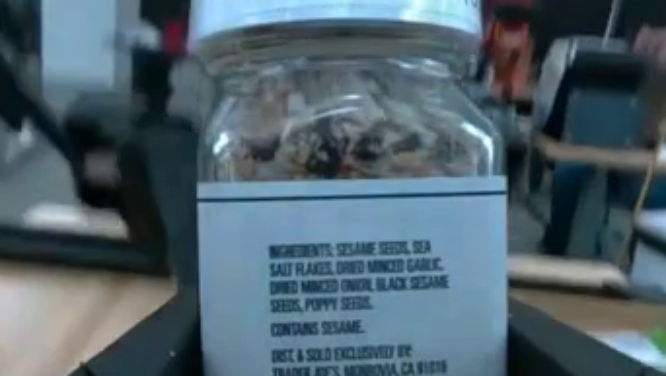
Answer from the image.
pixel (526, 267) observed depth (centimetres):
75.8
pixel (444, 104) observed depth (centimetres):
8.7
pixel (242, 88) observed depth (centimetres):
8.6
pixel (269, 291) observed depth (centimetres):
8.0
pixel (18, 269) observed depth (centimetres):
60.4
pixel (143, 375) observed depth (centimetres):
7.0
